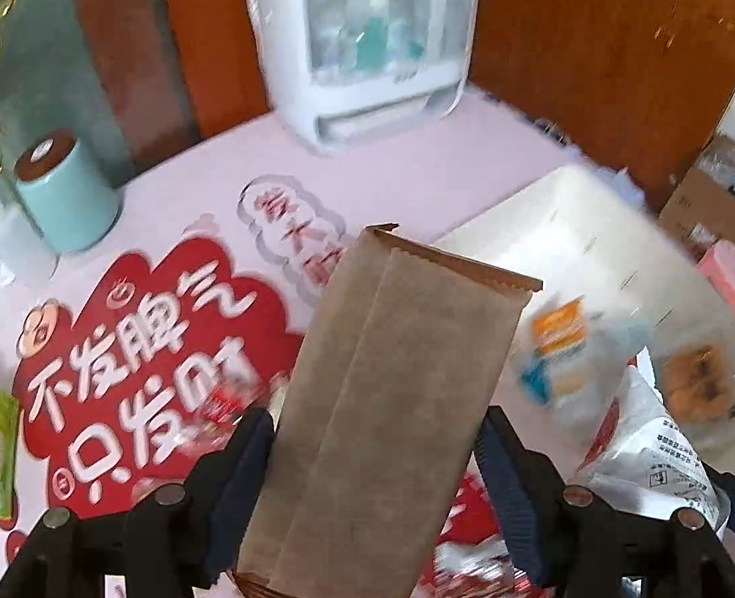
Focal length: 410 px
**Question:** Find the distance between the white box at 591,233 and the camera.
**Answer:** 40.9 cm

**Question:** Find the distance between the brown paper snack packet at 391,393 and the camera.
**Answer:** 10.7 cm

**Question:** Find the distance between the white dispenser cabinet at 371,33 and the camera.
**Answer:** 42.8 cm

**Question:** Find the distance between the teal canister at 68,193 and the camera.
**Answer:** 37.0 cm

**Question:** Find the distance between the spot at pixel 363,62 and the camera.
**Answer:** 44.6 cm

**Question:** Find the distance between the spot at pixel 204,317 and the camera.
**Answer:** 38.5 cm

